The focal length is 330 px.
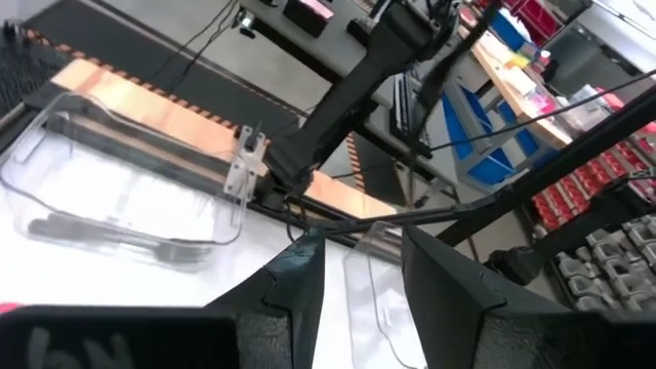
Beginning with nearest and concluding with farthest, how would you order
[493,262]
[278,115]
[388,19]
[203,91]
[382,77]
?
[388,19], [382,77], [493,262], [203,91], [278,115]

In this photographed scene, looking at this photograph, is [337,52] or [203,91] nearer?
[337,52]

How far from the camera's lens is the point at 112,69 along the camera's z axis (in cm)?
168.6

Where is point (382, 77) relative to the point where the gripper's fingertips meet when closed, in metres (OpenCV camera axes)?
(0.064, -0.175, 0.361)

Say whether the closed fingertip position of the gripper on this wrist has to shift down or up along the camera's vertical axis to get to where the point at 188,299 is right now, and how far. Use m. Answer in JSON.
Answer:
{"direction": "down", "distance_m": 0.134}

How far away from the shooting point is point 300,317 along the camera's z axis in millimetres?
67

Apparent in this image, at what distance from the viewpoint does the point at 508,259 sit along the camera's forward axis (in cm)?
79.3

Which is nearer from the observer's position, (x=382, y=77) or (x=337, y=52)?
(x=382, y=77)

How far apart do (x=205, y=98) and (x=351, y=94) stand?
1.690m

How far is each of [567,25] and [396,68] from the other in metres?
5.578

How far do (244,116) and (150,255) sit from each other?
170.4 centimetres

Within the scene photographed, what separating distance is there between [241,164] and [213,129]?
11.1cm

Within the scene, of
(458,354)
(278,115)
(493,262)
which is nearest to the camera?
(458,354)

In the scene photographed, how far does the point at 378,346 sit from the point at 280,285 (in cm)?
56.5

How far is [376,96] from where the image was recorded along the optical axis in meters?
0.890

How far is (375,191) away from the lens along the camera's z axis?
239.4cm

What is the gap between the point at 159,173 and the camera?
544 mm

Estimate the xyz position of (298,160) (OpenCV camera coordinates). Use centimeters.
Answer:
(-5.2, -4.4, 53.9)

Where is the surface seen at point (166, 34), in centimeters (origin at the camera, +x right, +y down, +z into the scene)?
(-106.6, -99.7, 213.9)

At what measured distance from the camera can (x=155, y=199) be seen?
1.688 ft

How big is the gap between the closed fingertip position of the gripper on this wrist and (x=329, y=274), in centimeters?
52.9

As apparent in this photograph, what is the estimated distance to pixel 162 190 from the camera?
0.531m

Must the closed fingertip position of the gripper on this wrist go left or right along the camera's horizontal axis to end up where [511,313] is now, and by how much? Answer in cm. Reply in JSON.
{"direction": "right", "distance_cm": 2.0}

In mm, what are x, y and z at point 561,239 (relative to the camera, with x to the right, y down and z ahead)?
(507, 113, 724)

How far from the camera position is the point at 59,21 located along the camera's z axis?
66.07 inches

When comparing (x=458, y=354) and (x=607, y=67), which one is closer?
(x=458, y=354)

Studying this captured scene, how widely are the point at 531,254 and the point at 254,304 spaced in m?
0.864
